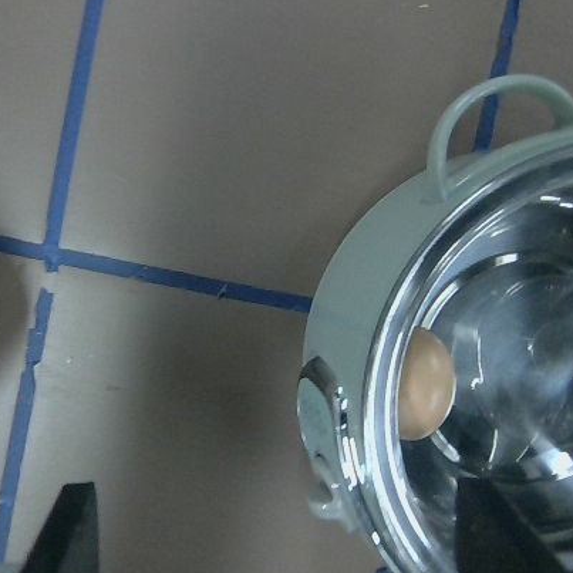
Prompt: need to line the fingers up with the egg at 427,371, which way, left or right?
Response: right

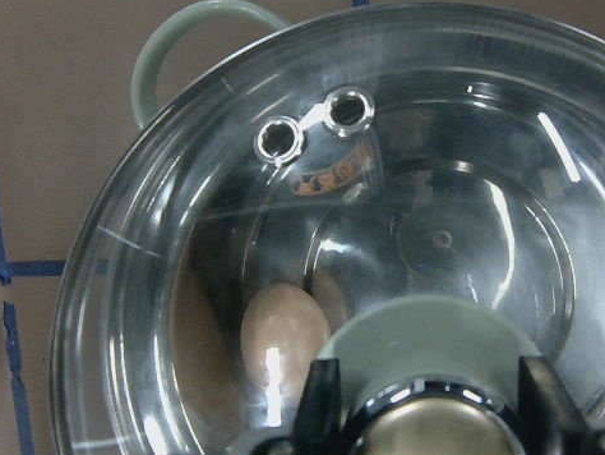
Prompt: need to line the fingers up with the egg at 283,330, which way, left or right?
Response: left

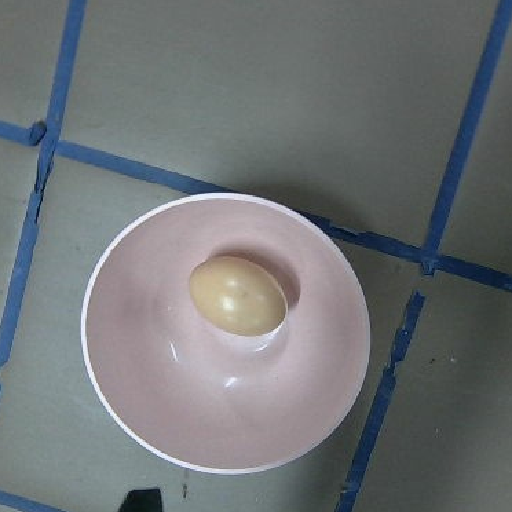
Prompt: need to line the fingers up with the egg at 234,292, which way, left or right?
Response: left

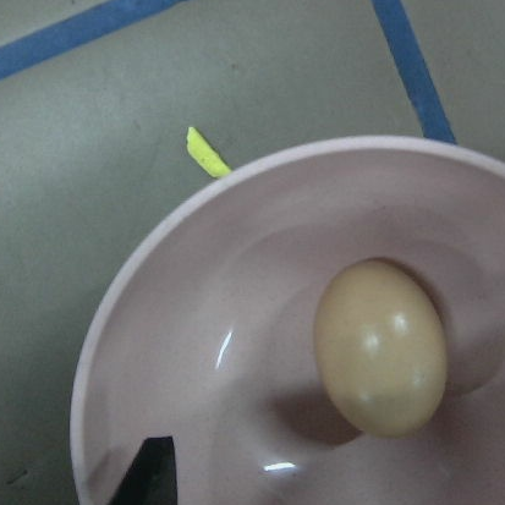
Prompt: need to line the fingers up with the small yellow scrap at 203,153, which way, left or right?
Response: left

